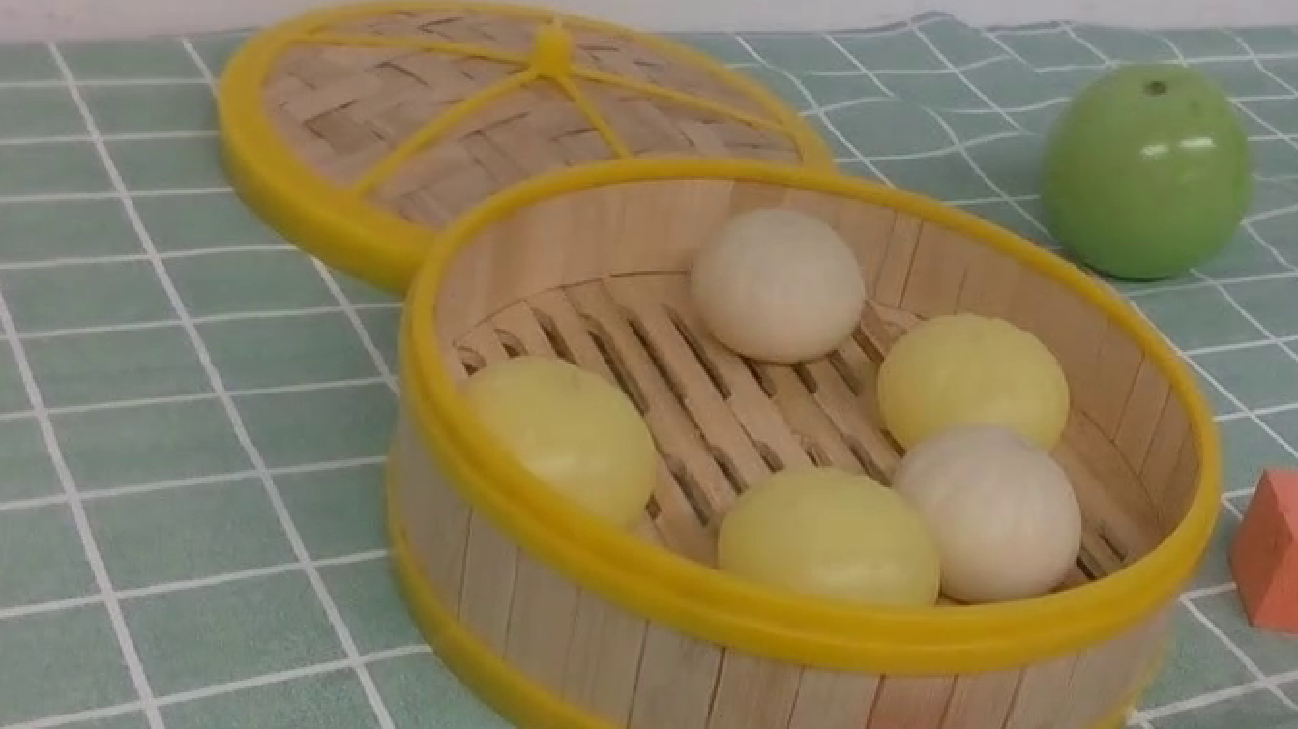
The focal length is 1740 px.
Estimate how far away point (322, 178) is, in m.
0.566
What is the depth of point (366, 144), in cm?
58.5
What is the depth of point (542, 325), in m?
0.511
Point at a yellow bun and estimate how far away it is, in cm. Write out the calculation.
Pixel: (554, 410)
Endpoints: (489, 366), (652, 488)
Span in pixels = sqrt((652 - 489)^2 + (488 - 366)^2) = 204 px
Physical span: about 4.9 cm
Distance from the camera = focal length * physical span / span in pixels = 1740 * 4.9 / 204 = 41.8 cm
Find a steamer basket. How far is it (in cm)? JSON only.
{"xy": [699, 681], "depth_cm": 38.9}
